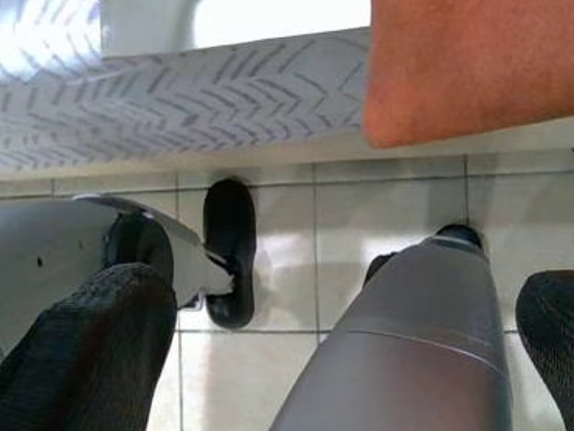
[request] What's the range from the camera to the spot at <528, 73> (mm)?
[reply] 219 millimeters
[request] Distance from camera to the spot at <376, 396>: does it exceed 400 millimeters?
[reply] no
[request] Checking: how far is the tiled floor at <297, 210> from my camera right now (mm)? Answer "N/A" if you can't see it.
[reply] 763 millimeters
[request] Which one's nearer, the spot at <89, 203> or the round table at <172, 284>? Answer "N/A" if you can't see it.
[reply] N/A
